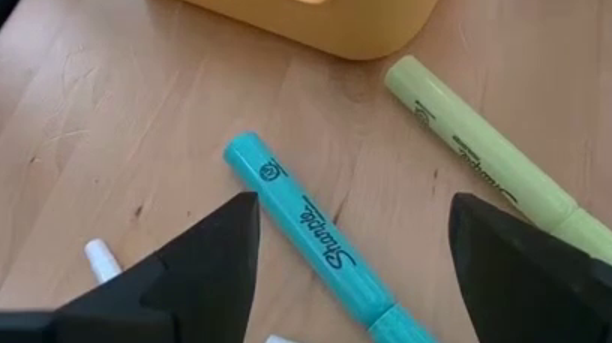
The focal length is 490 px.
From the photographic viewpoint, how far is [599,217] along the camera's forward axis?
191 millimetres

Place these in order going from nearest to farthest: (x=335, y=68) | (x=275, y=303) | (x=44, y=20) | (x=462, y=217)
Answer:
1. (x=462, y=217)
2. (x=275, y=303)
3. (x=335, y=68)
4. (x=44, y=20)

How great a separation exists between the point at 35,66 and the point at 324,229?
0.20 metres

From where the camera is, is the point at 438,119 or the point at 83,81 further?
the point at 83,81

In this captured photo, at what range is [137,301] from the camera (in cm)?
6.2

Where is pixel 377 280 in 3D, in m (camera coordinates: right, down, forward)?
(0.026, 0.040, 0.182)

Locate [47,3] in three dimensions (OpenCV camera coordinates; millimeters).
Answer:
(-158, -103, 291)

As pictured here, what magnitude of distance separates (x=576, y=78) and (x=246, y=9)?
0.505 ft

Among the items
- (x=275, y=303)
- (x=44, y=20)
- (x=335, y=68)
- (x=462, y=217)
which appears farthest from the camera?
(x=44, y=20)

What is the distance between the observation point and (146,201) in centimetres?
22.7

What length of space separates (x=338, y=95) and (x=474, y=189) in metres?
0.08

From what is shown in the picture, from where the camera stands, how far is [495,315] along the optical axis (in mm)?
86

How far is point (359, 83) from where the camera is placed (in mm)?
233

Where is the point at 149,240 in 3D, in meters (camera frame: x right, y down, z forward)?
(-0.070, 0.031, 0.220)

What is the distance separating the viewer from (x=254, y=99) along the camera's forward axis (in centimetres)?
23.9

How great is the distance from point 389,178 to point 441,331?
0.212ft

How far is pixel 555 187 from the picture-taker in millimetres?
184

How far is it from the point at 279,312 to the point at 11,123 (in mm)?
179

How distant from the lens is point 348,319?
194mm

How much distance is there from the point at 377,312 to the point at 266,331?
49mm

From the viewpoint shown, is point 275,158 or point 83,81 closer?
point 275,158

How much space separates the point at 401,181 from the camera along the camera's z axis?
21.1cm
